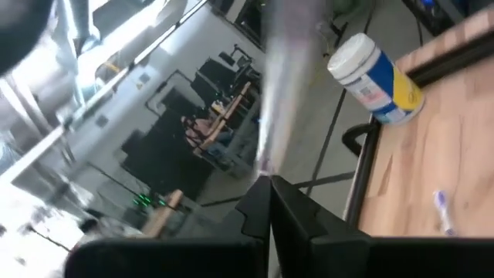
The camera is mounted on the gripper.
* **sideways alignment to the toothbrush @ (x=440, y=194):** right 29.8 centimetres
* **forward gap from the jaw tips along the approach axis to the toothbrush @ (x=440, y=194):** 25.0 centimetres
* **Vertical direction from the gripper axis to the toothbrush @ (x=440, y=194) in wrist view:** down
